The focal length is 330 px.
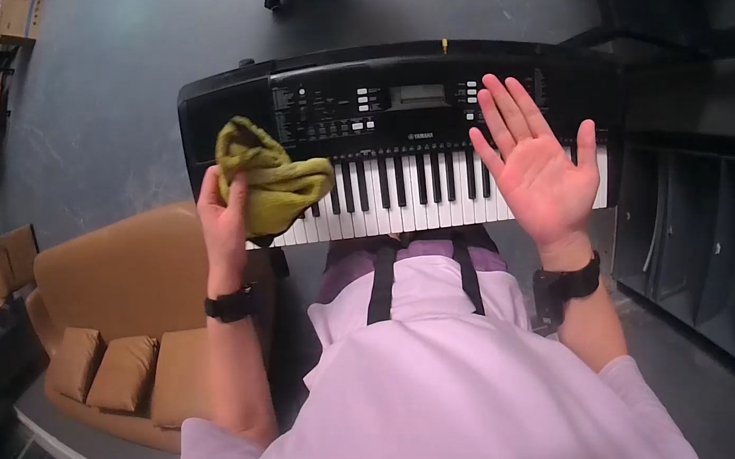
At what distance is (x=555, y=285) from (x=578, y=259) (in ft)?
0.15

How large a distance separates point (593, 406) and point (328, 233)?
51.4cm

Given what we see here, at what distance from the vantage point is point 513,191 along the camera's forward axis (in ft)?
1.04

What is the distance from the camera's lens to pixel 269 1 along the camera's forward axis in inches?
48.36

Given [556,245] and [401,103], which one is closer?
[556,245]

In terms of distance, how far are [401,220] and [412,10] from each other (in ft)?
3.89

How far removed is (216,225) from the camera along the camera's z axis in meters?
0.38

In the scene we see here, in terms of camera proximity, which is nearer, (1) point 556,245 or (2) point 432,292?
(1) point 556,245

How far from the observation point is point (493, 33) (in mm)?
1280

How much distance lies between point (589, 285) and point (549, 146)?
0.555ft

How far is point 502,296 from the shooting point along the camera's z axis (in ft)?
1.53

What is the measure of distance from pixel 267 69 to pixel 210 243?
332 millimetres

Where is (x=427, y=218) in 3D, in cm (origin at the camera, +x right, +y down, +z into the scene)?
(11.1, -2.1, 59.9)

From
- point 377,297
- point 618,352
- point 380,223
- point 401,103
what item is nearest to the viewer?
point 618,352

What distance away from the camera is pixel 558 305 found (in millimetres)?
304

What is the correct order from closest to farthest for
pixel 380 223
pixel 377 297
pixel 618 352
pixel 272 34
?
pixel 618 352
pixel 377 297
pixel 380 223
pixel 272 34

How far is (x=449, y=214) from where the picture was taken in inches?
23.48

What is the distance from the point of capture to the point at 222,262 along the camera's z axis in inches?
15.07

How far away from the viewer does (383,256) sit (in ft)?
1.93

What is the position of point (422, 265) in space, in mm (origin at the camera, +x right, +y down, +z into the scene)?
(90, 58, 522)

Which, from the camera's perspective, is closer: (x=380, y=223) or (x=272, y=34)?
(x=380, y=223)

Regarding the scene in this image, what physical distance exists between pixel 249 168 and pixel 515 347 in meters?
0.37

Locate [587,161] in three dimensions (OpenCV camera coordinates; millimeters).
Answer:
(223, -71, 271)
